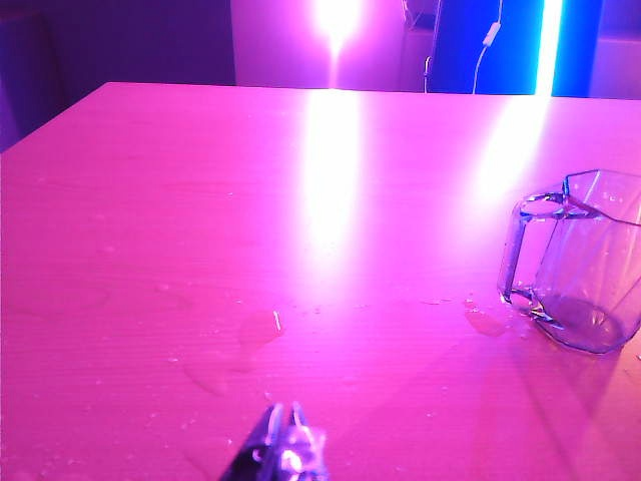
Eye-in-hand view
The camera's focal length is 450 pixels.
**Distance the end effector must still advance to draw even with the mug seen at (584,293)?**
approximately 17.0 cm

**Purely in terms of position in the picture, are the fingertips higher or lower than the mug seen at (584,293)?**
lower

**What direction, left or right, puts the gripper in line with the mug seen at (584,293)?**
right

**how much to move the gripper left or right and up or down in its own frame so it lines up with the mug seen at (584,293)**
right by 16.6 cm / down by 8.6 cm

